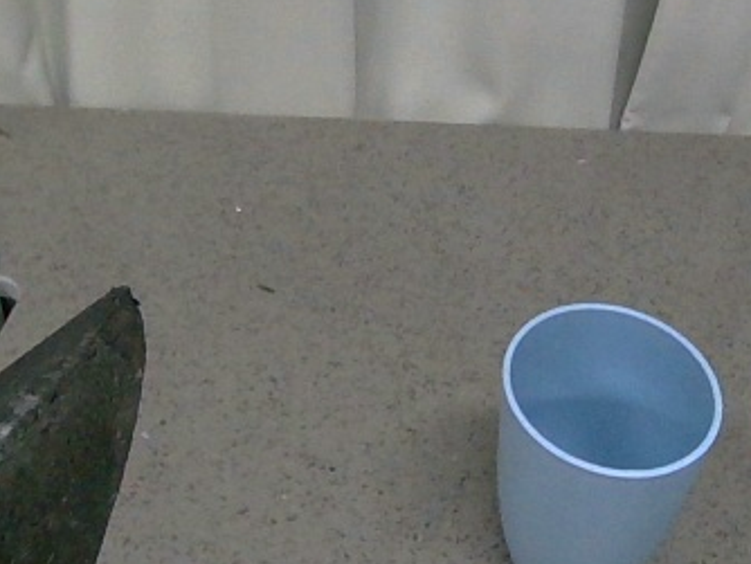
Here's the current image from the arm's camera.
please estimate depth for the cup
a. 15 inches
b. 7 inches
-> a
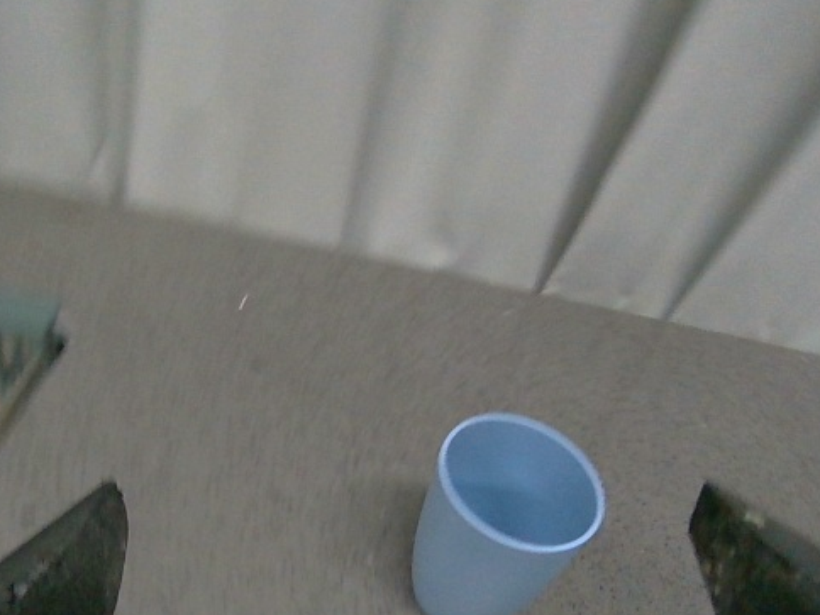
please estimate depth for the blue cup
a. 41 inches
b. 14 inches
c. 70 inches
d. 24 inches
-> b
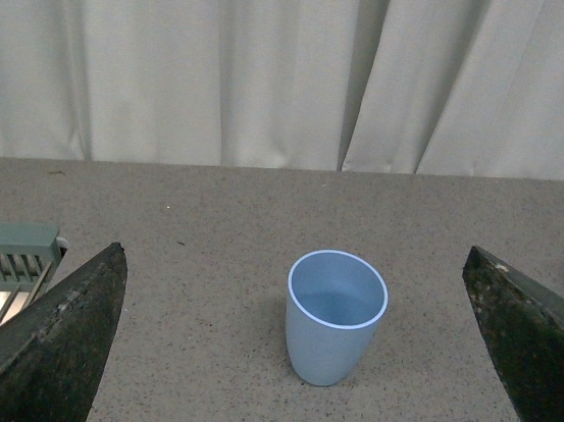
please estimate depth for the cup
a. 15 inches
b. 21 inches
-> a
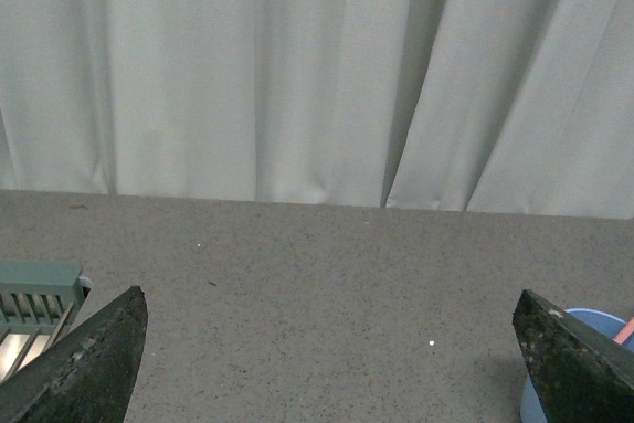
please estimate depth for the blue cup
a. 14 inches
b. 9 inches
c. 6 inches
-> a
